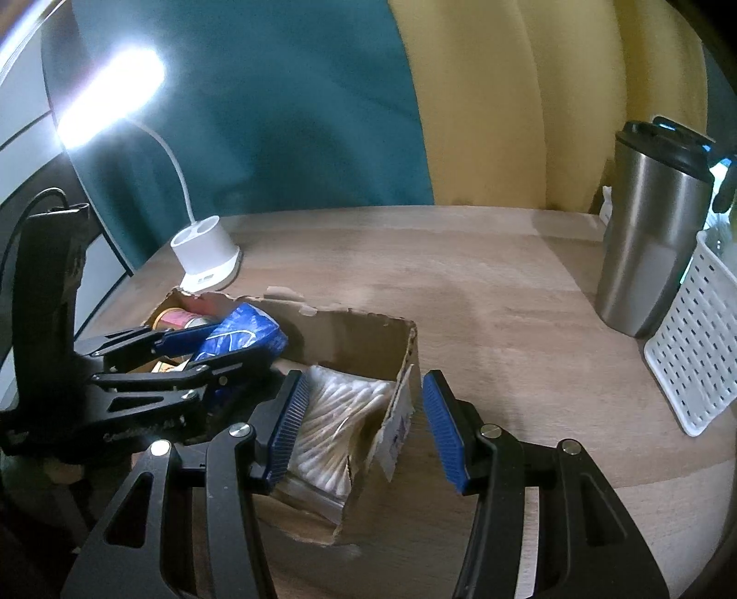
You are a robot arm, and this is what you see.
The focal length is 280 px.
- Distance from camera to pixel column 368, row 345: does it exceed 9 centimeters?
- Yes.
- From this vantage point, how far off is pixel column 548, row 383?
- I'd estimate 16.9 centimeters.
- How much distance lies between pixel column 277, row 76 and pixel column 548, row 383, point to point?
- approx 46.5 centimeters
